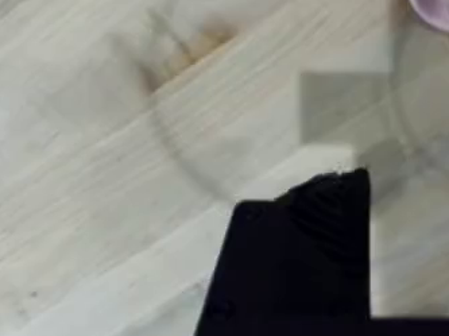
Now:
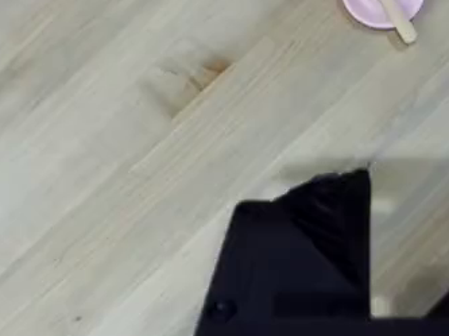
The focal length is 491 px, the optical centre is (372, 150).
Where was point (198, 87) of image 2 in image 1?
[190, 57]
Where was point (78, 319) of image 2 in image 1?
[34, 294]
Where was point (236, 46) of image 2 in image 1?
[247, 10]
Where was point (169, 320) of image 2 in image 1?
[138, 310]
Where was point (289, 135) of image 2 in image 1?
[299, 139]
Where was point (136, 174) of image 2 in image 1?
[105, 152]
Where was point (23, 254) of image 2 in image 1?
out of view
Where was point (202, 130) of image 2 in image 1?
[192, 113]
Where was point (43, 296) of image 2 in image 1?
out of view
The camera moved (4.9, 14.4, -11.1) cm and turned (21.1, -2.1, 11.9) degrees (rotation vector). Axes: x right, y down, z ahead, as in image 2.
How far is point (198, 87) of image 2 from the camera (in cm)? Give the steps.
In image 1: (190, 57)
Lens distortion: small
Without the rotation = (190, 57) rotated by (-21.1, 2.1, -11.9) degrees = (212, 277)
Disparity in y = 277 - 87 = 190 px
Pixels from centre = 277 - 150 = 127 px
Depth = (focal length × move down - pixels from centre × move ahead) / disparity = (491 × 14.4 - 127 × (-11.1)) / 190 = (7070.4 - (-1409.7)) / 190 = 8480.1 / 190 = 44.6 cm
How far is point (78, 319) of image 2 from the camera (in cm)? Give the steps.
In image 1: (34, 294)
Lens distortion: small
Without the rotation = (34, 294) rotated by (-21.1, 2.1, -11.9) degrees = (49, 605)
Disparity in y = 605 - 319 = 286 px
Pixels from centre = 605 - 150 = 455 px
Depth = (focal length × move down - pixels from centre × move ahead) / disparity = (491 × 14.4 - 455 × (-11.1)) / 286 = (7070.4 - (-5050.5)) / 286 = 12120.9 / 286 = 42.4 cm
